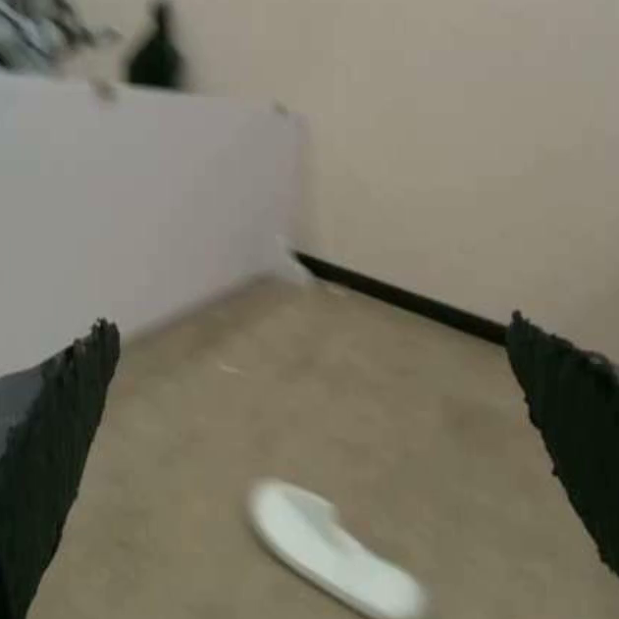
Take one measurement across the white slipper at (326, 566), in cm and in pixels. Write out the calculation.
Physical size ≈ 8.6 cm
Edges: (313, 584), (351, 535)
Apparent size = √((351 − 313)² + (584 − 535)²) = 62 px
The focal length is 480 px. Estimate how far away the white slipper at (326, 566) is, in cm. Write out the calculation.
Depth = focal length × physical size / apparent size = 480 × 8.6 / 62 = 66.6 cm
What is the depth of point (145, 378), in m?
0.965
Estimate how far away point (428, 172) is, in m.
1.413
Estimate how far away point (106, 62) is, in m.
1.935
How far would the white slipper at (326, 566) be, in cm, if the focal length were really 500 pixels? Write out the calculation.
Depth = focal length × physical size / apparent size = 500 × 8.6 / 62 = 69.4 cm
